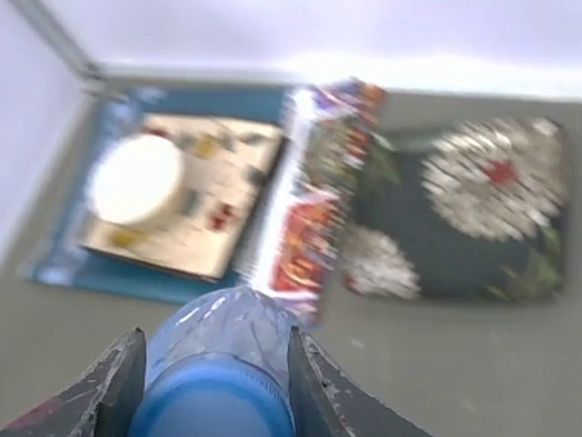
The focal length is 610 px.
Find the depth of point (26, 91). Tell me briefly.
Its depth is about 88.2 centimetres.

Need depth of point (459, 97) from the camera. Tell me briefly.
Looks like 69.1 centimetres.

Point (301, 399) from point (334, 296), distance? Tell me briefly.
It comes to 50.2 centimetres.

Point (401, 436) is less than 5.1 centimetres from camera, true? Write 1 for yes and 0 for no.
0

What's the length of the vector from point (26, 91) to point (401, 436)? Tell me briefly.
They're about 92.3 centimetres apart.

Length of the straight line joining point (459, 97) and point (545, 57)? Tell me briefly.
9.1 centimetres or so.

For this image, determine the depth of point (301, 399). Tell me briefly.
It's roughly 11.4 centimetres from the lens.

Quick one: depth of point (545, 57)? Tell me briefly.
About 65.0 centimetres from the camera.

